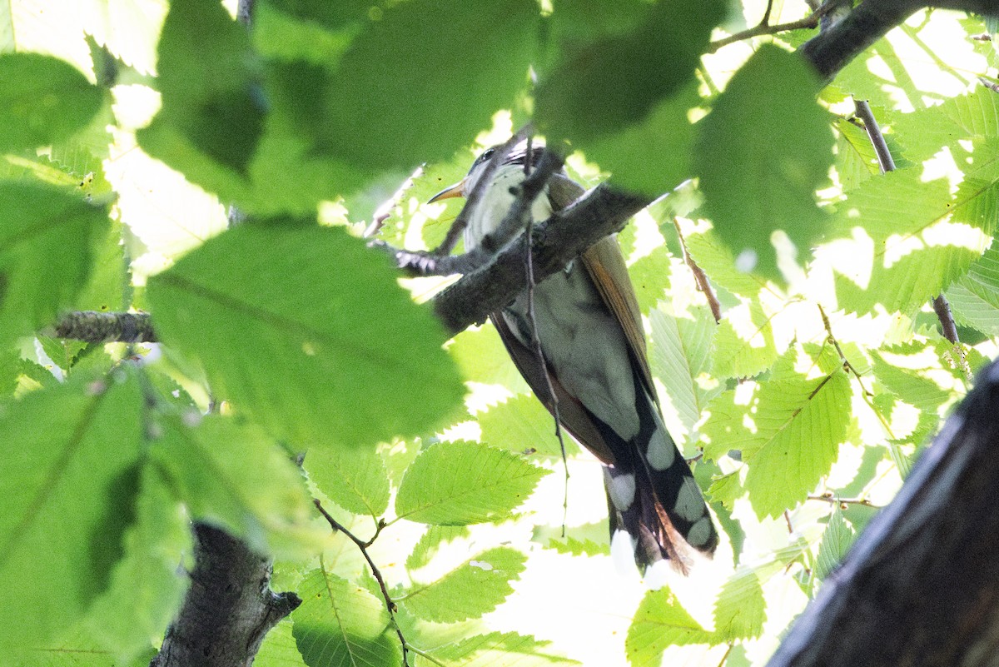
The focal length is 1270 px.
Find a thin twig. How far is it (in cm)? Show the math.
Pixel: (885, 168)
Opposite edges: (861, 100), (955, 344)
Size in the image = √((955 - 861)² + (344 - 100)²) = 261 px
Actual size ≈ 15.1 cm
Distance from the camera = focal length × actual size / size in the image = 1270 × 15.1 / 261 = 73.5 cm
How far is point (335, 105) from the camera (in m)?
0.365
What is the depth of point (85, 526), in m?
0.380
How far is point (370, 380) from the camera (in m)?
0.378
